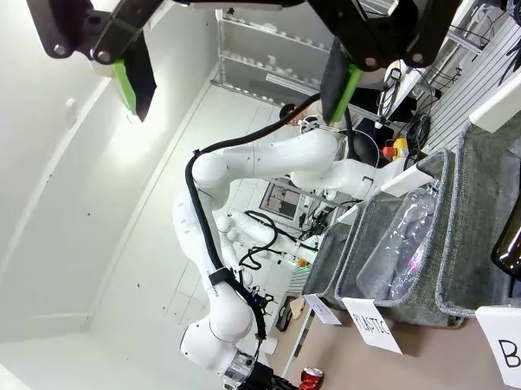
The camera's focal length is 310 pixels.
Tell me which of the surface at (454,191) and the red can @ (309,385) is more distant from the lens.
The red can @ (309,385).
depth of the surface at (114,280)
332 centimetres.
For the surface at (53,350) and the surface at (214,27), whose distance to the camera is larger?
The surface at (214,27).
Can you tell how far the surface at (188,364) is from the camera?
310 centimetres.
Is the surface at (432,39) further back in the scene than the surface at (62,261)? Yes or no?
No.
